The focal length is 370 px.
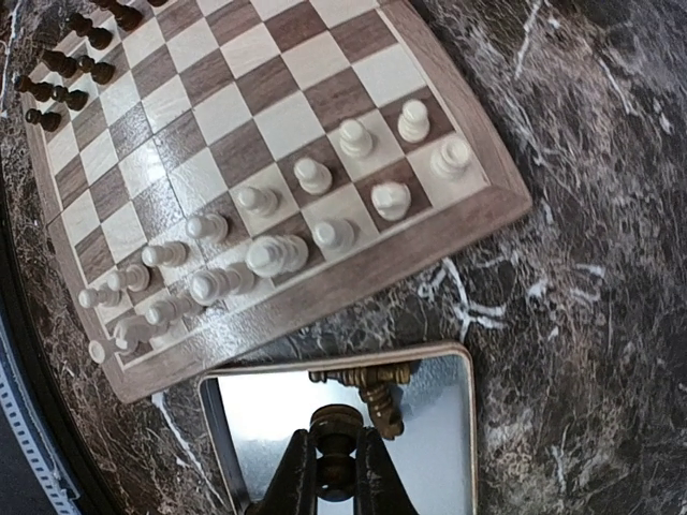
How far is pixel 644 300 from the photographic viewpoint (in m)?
0.18

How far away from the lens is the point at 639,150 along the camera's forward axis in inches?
7.17

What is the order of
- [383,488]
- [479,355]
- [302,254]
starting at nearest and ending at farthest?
1. [383,488]
2. [302,254]
3. [479,355]

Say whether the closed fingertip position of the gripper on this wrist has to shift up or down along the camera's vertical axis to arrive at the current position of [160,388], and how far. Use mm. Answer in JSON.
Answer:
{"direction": "down", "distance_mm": 31}

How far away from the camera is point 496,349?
202mm

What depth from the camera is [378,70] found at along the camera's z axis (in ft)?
0.59

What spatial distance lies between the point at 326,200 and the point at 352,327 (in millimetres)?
77

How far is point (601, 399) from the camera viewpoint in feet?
0.63

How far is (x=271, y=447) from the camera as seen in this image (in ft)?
0.73

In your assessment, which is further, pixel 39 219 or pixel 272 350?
pixel 39 219

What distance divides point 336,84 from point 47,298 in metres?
0.28

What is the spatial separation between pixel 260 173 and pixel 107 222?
11.0cm

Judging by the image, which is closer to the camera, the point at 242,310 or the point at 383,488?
the point at 383,488

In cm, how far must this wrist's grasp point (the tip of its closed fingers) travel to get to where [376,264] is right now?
10.6

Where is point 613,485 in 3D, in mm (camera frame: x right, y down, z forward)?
(217, 176, 190)

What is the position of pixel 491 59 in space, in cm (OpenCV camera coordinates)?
(10.0, -12.6, 19.5)

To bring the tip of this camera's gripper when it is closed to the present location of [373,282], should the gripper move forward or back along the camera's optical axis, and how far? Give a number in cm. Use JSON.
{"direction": "forward", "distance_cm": 9.2}

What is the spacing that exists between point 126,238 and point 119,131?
71 mm

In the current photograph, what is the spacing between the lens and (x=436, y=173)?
0.18 m

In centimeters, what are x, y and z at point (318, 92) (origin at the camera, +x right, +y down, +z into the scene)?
(-0.8, -9.0, 18.5)

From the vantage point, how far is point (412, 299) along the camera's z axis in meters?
0.21

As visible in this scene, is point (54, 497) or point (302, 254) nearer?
point (302, 254)

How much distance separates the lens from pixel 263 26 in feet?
0.61

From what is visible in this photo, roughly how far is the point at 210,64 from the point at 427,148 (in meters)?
0.14

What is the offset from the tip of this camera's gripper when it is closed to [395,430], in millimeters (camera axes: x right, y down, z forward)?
(36, 49, 104)

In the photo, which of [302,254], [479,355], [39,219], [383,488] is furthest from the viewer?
[39,219]

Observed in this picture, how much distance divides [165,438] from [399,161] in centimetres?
25.0
